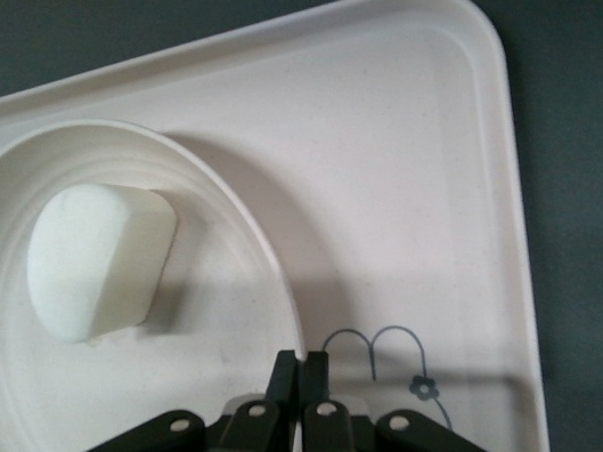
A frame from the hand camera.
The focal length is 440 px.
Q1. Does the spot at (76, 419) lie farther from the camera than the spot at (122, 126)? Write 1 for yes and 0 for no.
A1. 1

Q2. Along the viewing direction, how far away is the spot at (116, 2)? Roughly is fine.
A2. 21 cm.

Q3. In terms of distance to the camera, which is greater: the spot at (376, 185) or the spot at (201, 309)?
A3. The spot at (201, 309).

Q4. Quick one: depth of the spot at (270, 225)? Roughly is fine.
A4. 18 cm.

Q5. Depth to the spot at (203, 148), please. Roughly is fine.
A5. 19 cm.

